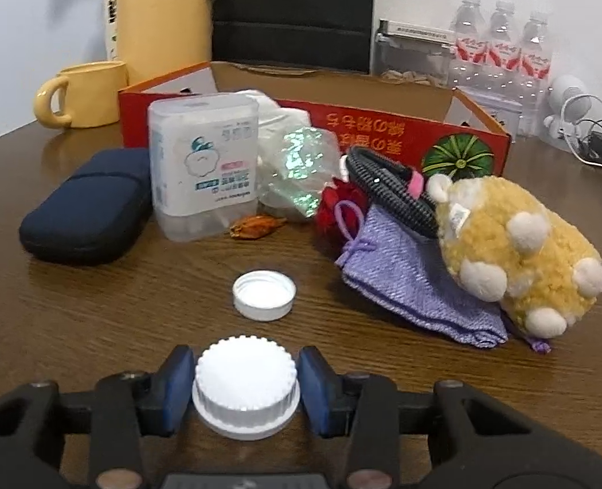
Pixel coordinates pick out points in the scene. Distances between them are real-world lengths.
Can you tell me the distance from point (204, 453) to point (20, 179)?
33.5cm

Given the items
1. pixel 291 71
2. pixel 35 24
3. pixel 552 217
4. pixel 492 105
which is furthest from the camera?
pixel 35 24

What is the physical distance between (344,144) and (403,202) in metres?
0.120

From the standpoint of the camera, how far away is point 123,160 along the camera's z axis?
294mm

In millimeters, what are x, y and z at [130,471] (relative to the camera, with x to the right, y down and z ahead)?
(-25, 35, 55)

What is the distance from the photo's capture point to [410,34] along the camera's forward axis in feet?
1.737

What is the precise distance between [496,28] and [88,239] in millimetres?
711

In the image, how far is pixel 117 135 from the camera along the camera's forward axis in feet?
1.496

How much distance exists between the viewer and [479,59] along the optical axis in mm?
619

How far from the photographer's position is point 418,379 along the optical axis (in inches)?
6.98

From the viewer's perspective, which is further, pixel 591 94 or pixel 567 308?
pixel 591 94

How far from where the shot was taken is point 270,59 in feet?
2.074

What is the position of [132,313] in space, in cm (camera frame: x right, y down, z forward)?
(-8.2, 3.4, 19.6)

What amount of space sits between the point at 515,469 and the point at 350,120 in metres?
0.286

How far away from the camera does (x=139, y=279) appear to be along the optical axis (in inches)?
8.67

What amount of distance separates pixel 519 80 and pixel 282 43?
0.402 m

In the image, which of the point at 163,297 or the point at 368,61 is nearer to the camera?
the point at 163,297

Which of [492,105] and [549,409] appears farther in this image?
[492,105]

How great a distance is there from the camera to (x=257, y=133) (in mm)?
251

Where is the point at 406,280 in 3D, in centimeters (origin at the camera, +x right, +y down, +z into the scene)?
(5.1, 1.7, 20.3)

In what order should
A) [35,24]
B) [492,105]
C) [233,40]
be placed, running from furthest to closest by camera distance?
1. [35,24]
2. [233,40]
3. [492,105]

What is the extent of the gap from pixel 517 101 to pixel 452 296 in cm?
59.2

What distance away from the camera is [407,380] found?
0.176 meters
